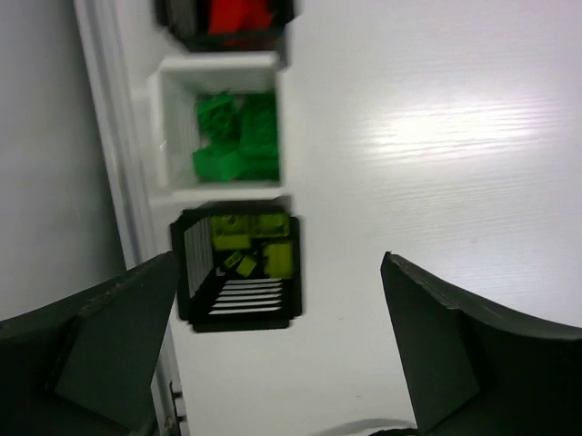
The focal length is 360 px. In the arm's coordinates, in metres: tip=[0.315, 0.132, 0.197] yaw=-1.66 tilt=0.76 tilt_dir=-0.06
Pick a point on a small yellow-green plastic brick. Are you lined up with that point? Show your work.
Small yellow-green plastic brick: at (247, 265)
Spot straight below the gripper: (287, 233)
Gap right in the picture: about -0.041 m
Gap up in the picture: about -0.043 m
Picture right, in the arm's axes = (cos(yaw), sin(yaw)) = (cos(-1.66), sin(-1.66)) = (-0.089, -0.996)
Picture up, in the arm's axes = (-sin(yaw), cos(yaw)) = (0.996, -0.089)
Move = gap right * picture right + gap up * picture up = -0.041 * (-0.089, -0.996) + (-0.043) * (0.996, -0.089) = (-0.039, 0.045) m
New position = tip + move = (0.315, 0.132) + (-0.039, 0.045) = (0.276, 0.177) m
Length of the move = sqrt((-0.039)^2 + 0.045^2) = 0.060 m
Lined up (within 0.02 m)? 0.060 >= 0.02, so no
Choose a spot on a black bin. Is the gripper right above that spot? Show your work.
Black bin: at (237, 249)
Spot straight below the gripper: (287, 233)
Gap right in the picture: about -0.051 m
Gap up in the picture: about -0.029 m
Picture right, in the arm's axes = (cos(yaw), sin(yaw)) = (cos(-1.66), sin(-1.66)) = (-0.089, -0.996)
Picture up, in the arm's axes = (-sin(yaw), cos(yaw)) = (0.996, -0.089)
Move = gap right * picture right + gap up * picture up = -0.051 * (-0.089, -0.996) + (-0.029) * (0.996, -0.089) = (-0.024, 0.053) m
New position = tip + move = (0.315, 0.132) + (-0.024, 0.053) = (0.291, 0.185) m
Length of the move = sqrt((-0.024)^2 + 0.053^2) = 0.058 m
Lined up (within 0.02 m)? 0.058 >= 0.02, so no
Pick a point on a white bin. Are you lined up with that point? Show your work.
White bin: at (183, 77)
Spot straight below the gripper: (287, 233)
Gap right in the picture: about -0.068 m
Gap up in the picture: about 0.102 m
Picture right, in the arm's axes = (cos(yaw), sin(yaw)) = (cos(-1.66), sin(-1.66)) = (-0.089, -0.996)
Picture up, in the arm's axes = (-sin(yaw), cos(yaw)) = (0.996, -0.089)
Move = gap right * picture right + gap up * picture up = -0.068 * (-0.089, -0.996) + 0.102 * (0.996, -0.089) = (0.108, 0.059) m
New position = tip + move = (0.315, 0.132) + (0.108, 0.059) = (0.423, 0.191) m
Length of the move = sqrt(0.108^2 + 0.059^2) = 0.123 m
Lined up (within 0.02 m)? 0.123 >= 0.02, so no
